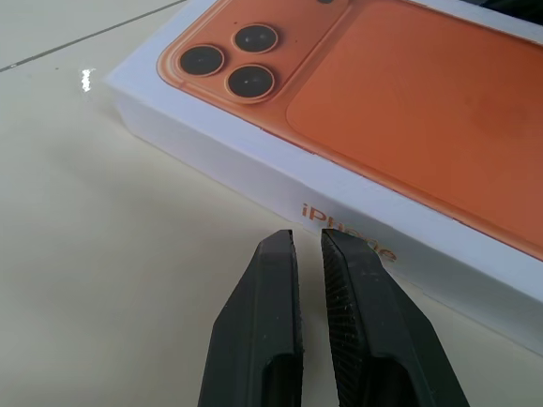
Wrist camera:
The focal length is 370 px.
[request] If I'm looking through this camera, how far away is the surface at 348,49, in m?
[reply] Roughly 0.116 m.
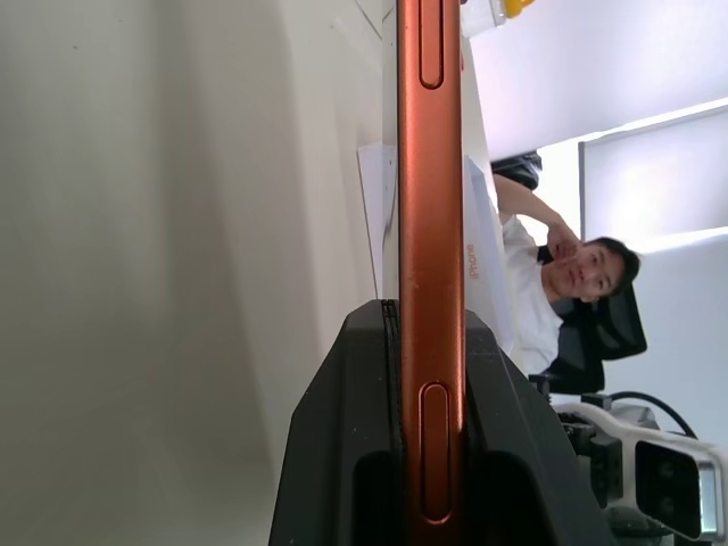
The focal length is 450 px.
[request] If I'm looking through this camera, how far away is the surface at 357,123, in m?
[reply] Roughly 0.224 m.
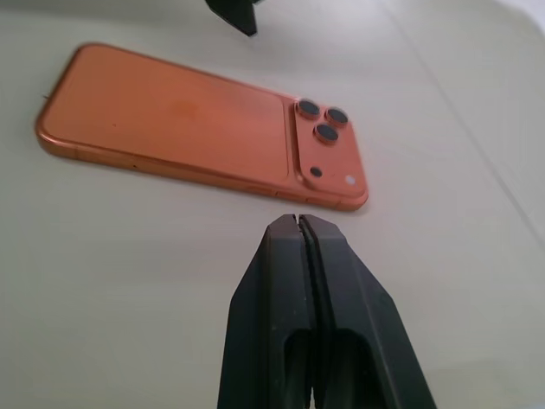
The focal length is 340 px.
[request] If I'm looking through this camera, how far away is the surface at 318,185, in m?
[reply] Roughly 0.181 m.
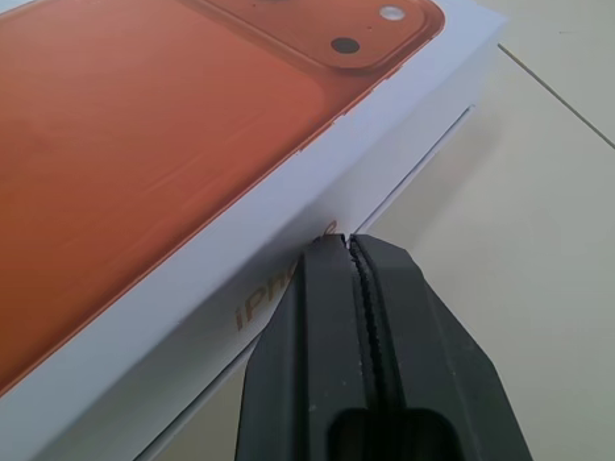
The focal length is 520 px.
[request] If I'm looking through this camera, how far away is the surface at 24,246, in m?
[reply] Roughly 0.082 m.
